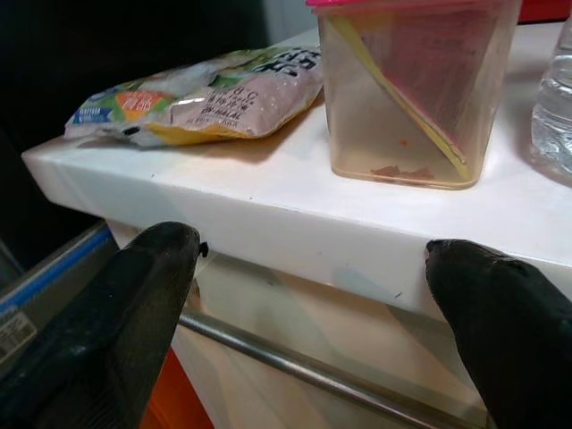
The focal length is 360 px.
camera-to-point (x=115, y=305) distance	60 millimetres
camera range to point (x=411, y=83)	121 millimetres
closest between point (x=318, y=181) and point (x=550, y=315)	point (x=550, y=315)
distance from point (x=115, y=305) to point (x=251, y=79)	169 millimetres
distance camera to point (x=251, y=79)	204 millimetres
how much farther point (x=524, y=154) is than point (x=433, y=218)	23 millimetres
